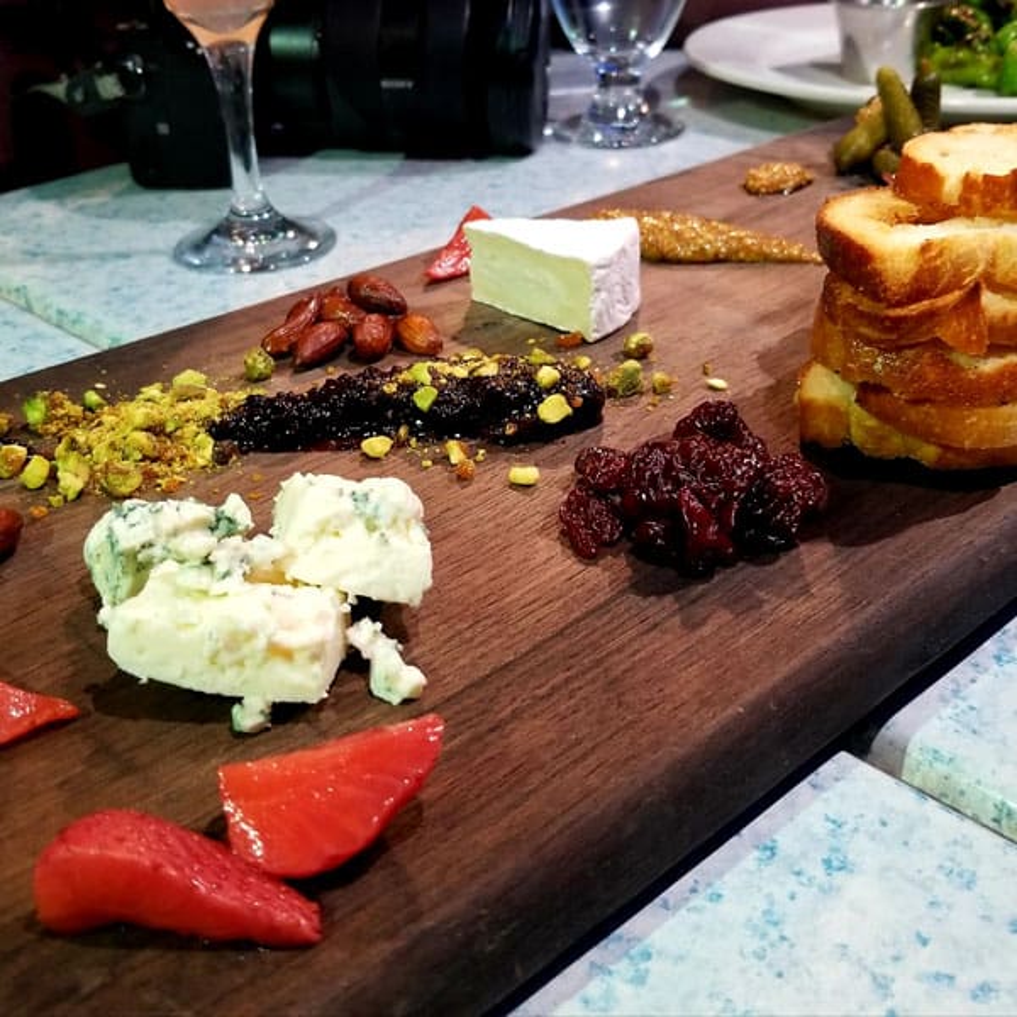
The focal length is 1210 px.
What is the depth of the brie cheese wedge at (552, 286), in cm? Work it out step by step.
Opposite edges: (469, 278), (640, 278)
Physical size ≈ 5.5 cm
Size in the image = 640 - 469 = 171 px
Depth = focal length × physical size / size in the image = 1210 × 5.5 / 171 = 38.9 cm
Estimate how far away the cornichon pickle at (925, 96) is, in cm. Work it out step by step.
Opposite edges: (925, 63), (924, 130)
Physical size ≈ 2.8 cm
Size in the image = √((925 - 924)² + (130 - 63)²) = 67 px
Depth = focal length × physical size / size in the image = 1210 × 2.8 / 67 = 50.6 cm
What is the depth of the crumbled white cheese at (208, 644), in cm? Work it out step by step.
Opposite edges: (99, 614), (344, 658)
Physical size ≈ 4.8 cm
Size in the image = √((344 - 99)² + (658 - 614)²) = 249 px
Depth = focal length × physical size / size in the image = 1210 × 4.8 / 249 = 23.3 cm
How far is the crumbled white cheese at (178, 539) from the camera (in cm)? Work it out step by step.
Opposite edges: (87, 570), (239, 496)
Physical size ≈ 3.5 cm
Size in the image = √((239 - 87)² + (570 - 496)²) = 169 px
Depth = focal length × physical size / size in the image = 1210 × 3.5 / 169 = 25.1 cm
